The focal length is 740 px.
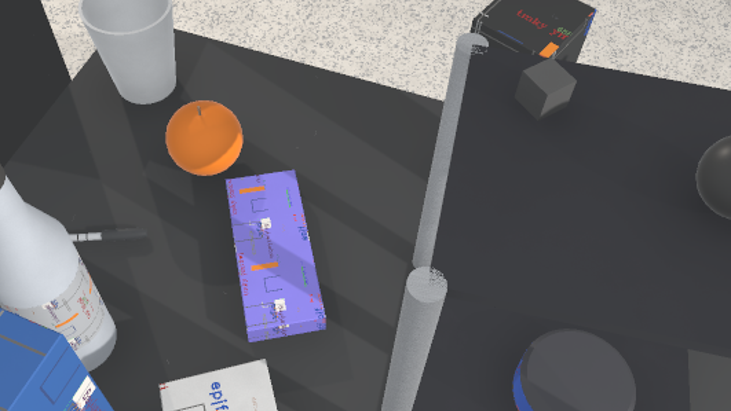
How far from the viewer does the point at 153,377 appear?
57.6cm

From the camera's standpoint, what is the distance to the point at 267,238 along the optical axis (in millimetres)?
628

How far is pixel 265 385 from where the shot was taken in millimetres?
512

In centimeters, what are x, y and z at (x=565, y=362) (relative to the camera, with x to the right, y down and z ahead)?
(14.8, 11.7, 55.5)

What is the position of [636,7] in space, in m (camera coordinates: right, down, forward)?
(0.674, -0.493, 1.855)

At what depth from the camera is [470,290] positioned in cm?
34.4

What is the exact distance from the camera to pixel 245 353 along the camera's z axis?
0.591 metres

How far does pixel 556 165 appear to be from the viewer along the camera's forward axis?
0.390 metres

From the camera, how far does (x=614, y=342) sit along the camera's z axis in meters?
0.605

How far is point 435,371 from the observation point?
583 mm

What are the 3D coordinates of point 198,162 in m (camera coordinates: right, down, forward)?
(-0.147, -0.038, 0.650)

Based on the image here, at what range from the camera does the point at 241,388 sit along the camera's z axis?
0.510 m
